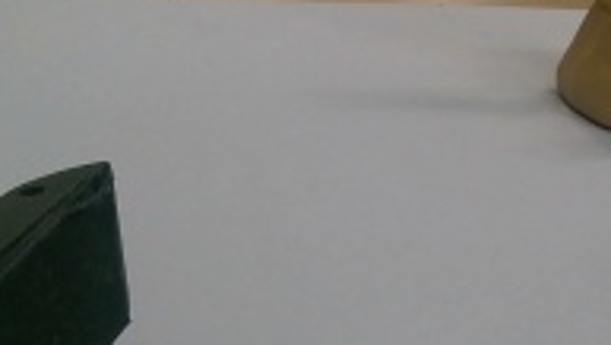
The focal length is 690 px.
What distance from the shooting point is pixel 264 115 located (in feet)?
1.048

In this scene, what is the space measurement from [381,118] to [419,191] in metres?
0.062

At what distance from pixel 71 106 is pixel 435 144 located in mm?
161

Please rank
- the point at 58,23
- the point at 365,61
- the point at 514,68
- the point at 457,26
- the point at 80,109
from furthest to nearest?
the point at 457,26 > the point at 514,68 > the point at 365,61 > the point at 58,23 > the point at 80,109

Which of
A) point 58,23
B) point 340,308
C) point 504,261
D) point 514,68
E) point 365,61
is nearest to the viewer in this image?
point 340,308

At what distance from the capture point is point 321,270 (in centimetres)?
23.2

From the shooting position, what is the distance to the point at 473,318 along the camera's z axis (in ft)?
0.733

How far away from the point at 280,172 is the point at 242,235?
1.79 inches

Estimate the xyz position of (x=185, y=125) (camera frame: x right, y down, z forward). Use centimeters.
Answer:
(-5.0, -2.0, 30.1)

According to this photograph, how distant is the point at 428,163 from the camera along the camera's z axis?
30.6 centimetres

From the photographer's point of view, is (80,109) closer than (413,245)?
No

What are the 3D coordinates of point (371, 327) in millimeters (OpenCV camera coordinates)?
(21, 48, 213)

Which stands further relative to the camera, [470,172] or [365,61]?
[365,61]

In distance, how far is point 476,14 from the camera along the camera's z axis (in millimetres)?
507

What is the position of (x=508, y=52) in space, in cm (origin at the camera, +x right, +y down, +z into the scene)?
(13.5, -8.0, 44.7)

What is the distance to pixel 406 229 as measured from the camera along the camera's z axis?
0.259m

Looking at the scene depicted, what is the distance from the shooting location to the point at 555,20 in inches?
20.77

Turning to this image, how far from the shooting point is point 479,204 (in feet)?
0.931

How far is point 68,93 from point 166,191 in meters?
0.081

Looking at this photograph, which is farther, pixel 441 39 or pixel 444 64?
pixel 441 39

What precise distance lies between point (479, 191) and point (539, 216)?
28 mm

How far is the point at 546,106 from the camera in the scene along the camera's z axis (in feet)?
1.256
